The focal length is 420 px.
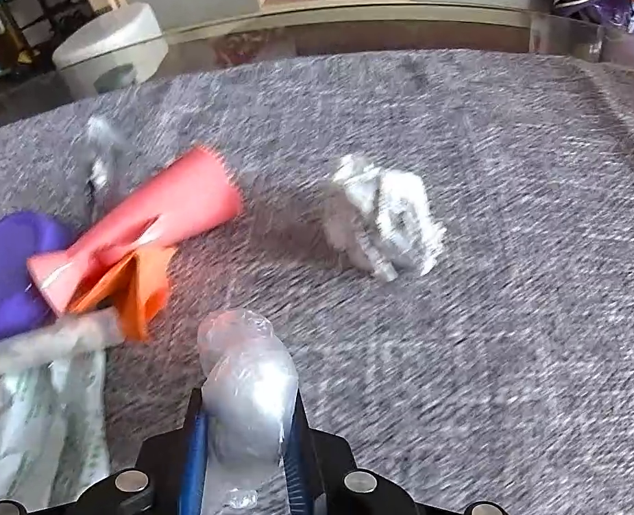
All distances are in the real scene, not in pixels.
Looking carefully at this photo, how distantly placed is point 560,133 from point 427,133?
0.083 metres

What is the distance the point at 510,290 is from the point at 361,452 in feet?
0.273

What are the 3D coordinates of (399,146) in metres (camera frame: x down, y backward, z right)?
(-0.057, -0.209, 0.044)

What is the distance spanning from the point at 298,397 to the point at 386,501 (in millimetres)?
43

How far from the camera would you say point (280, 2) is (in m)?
1.229

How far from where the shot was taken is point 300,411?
0.327 ft

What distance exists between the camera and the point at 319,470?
0.080 metres

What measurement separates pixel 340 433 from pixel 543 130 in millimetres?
197

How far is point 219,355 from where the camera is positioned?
10.7cm

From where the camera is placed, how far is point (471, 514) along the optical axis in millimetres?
65

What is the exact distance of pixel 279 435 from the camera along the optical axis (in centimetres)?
9.7

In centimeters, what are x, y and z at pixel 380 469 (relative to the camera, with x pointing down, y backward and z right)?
(6.4, -11.8, 2.2)

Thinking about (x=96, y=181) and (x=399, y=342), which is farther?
(x=96, y=181)

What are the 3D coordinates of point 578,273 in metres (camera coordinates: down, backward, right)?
(0.004, -0.153, 0.111)

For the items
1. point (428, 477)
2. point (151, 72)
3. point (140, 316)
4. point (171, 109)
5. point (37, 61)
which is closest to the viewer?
point (428, 477)

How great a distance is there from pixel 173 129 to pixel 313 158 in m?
0.100

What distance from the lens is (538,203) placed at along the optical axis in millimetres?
177

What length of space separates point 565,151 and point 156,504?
9.40 inches

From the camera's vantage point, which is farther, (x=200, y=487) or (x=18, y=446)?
(x=18, y=446)

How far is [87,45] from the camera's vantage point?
3.026 feet

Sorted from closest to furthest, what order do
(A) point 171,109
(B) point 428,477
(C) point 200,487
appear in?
(C) point 200,487 → (B) point 428,477 → (A) point 171,109

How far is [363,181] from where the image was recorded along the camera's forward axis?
0.136m

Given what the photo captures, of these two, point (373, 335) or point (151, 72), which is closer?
point (373, 335)
